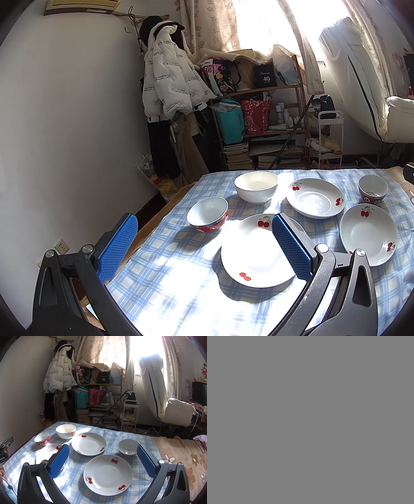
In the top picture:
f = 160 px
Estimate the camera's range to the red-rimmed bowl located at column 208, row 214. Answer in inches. 17.4 inches.
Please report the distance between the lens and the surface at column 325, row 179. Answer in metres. 0.440 metres.
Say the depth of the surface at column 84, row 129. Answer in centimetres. 81.9 centimetres.
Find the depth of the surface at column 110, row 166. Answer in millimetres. 1012 millimetres.
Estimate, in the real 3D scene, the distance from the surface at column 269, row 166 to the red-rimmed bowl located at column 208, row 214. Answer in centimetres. 90.0 centimetres.
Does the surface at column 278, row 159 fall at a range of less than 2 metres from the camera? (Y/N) Y.
